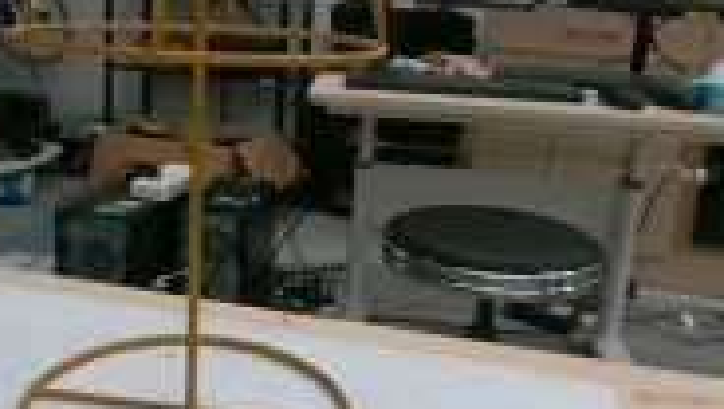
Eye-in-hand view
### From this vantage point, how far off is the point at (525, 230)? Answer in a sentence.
From the viewpoint of this photo, the point at (525, 230) is 52.2 inches away.

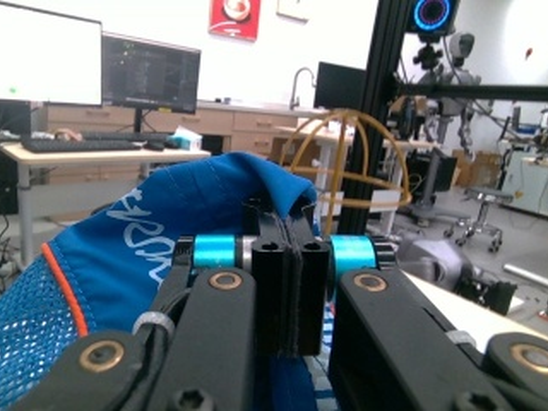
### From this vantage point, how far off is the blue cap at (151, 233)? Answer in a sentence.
From the viewpoint of this photo, the blue cap at (151, 233) is 5.8 inches away.

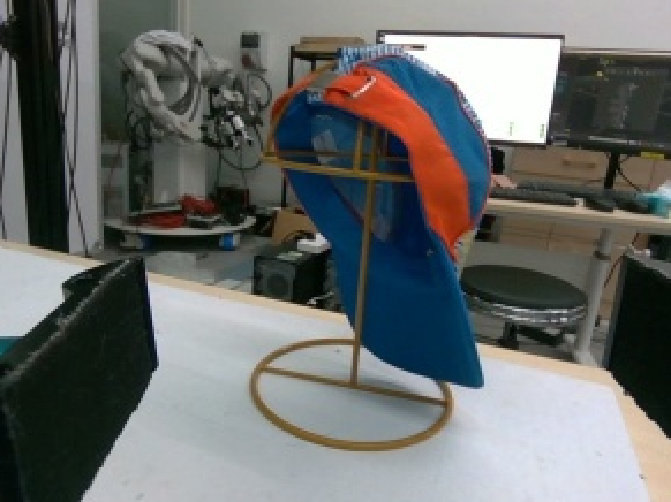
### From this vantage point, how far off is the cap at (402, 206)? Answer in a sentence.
From the viewpoint of this photo, the cap at (402, 206) is 13.8 inches away.

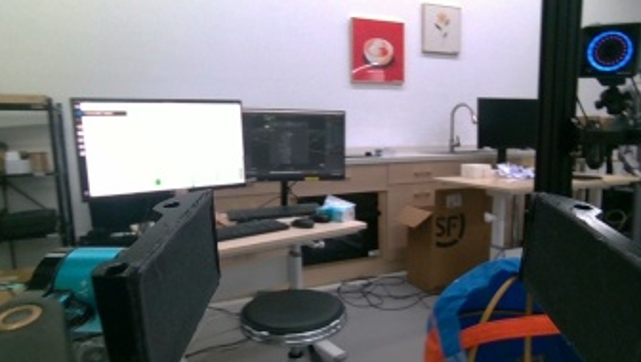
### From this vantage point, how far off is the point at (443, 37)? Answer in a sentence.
From the viewpoint of this photo, the point at (443, 37) is 140.8 inches away.

